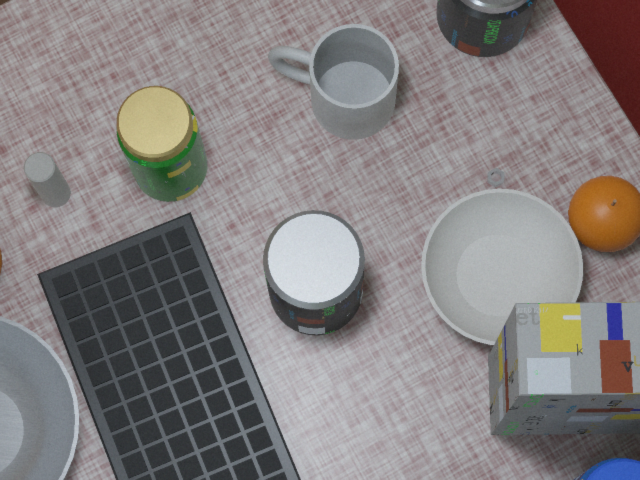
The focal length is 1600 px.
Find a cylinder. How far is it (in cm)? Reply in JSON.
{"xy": [47, 179], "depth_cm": 121.4}
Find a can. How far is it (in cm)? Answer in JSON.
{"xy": [314, 272], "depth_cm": 115.6}
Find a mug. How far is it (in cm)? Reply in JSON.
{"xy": [346, 78], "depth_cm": 130.4}
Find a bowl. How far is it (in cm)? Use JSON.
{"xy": [498, 260], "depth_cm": 126.6}
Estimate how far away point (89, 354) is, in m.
1.238
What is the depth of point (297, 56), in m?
1.240
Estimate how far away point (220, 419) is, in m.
1.225
